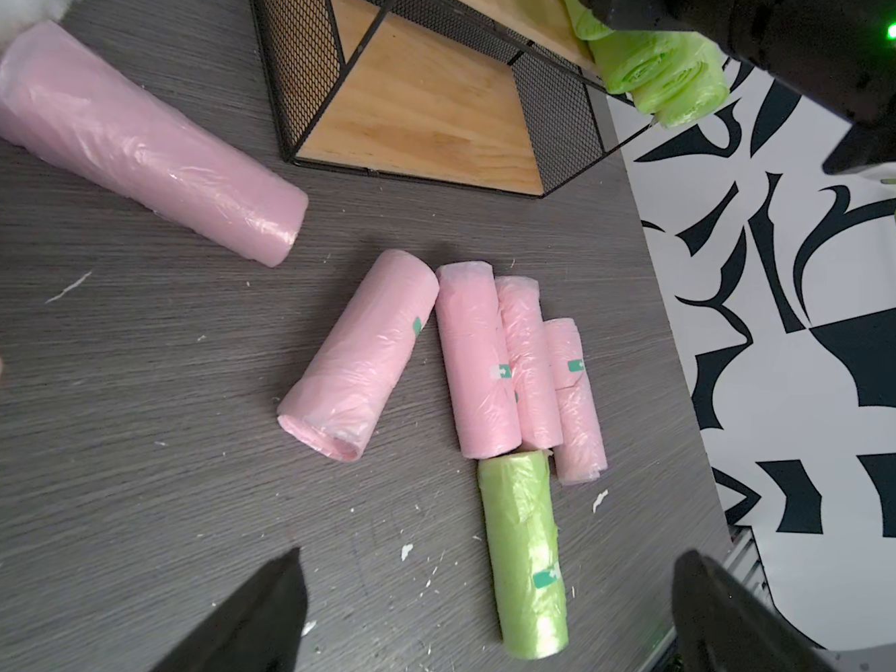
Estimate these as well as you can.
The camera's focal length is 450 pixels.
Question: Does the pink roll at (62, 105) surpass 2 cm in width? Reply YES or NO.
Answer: YES

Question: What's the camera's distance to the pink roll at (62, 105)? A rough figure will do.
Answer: 21 cm

